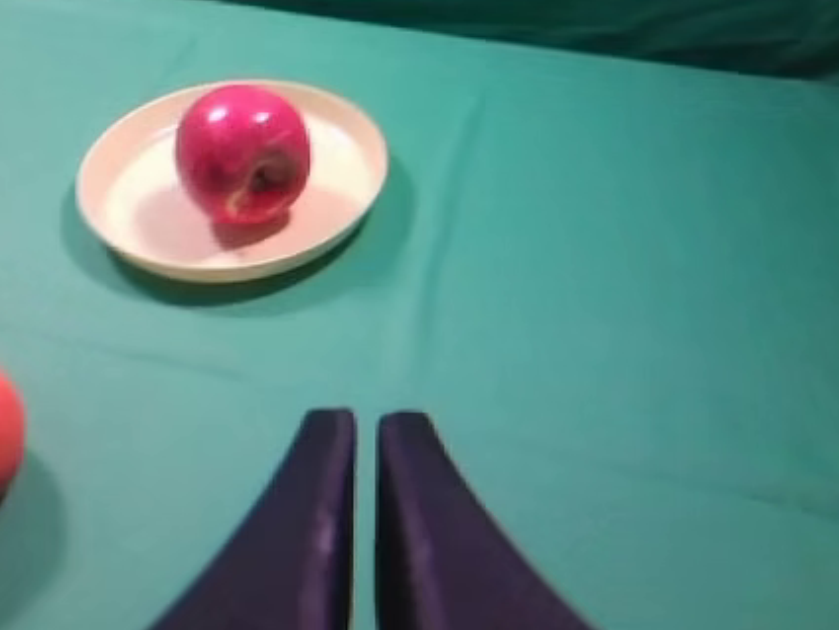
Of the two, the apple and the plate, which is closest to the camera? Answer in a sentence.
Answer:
The nearer one is the apple.
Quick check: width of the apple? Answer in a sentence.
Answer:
I'd put it at 6.8cm.
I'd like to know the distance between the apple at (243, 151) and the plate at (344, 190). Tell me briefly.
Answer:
Roughly 10.6cm in a straight line.
